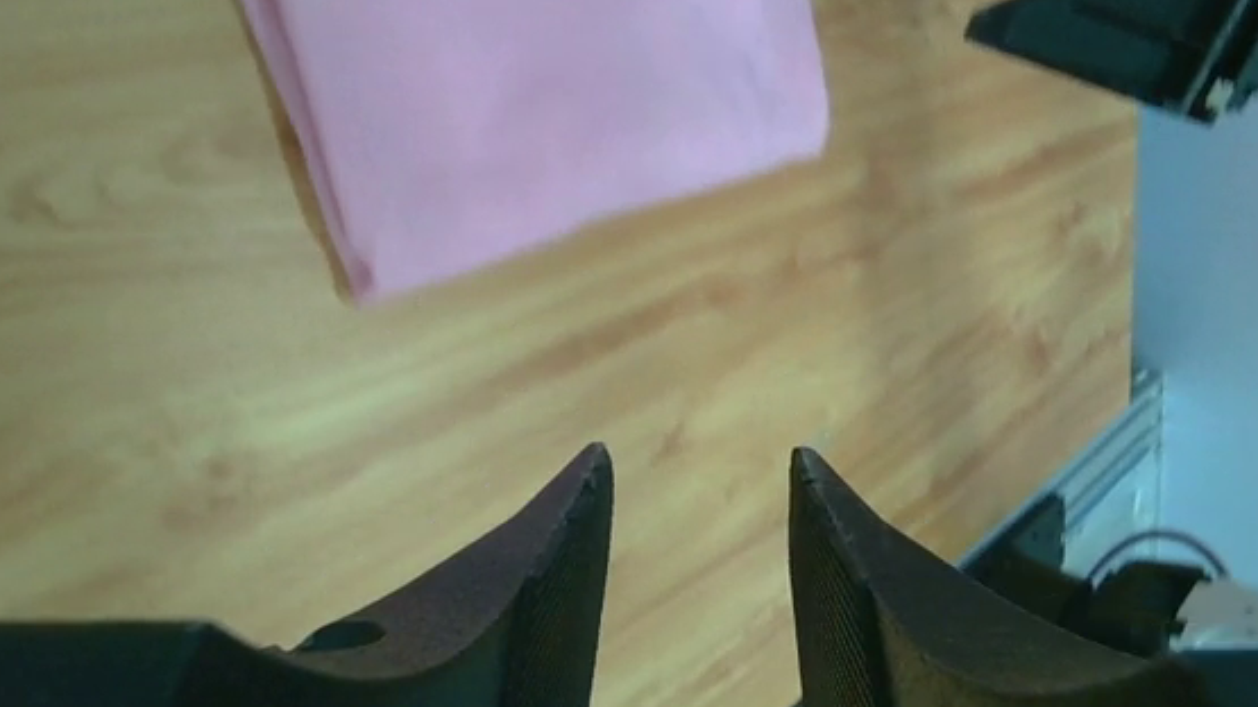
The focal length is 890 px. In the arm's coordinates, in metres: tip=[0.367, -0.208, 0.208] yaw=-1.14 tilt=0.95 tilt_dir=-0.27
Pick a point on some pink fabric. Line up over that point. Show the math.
Pink fabric: at (531, 7)
Spot straight below the gripper: (304, 325)
Error right in the image ≈ 0.077 m
Error up in the image ≈ 0.107 m
Image right, in the arm's axes = (cos(yaw), sin(yaw)) = (cos(-1.14), sin(-1.14)) = (0.418, -0.909)
Image up, in the arm's axes = (-sin(yaw), cos(yaw)) = (0.909, 0.418)
Move = error right · image right + error up · image up = 0.077 · (0.418, -0.909) + 0.107 · (0.909, 0.418) = (0.129, -0.025) m
Target = tip + move = (0.367, -0.208) + (0.129, -0.025) = (0.496, -0.233) m
Distance to move = √(0.129² + (-0.025)²) = 0.131 m
Already lined up (within 0.02 m)? 0.131 ≥ 0.02, so no
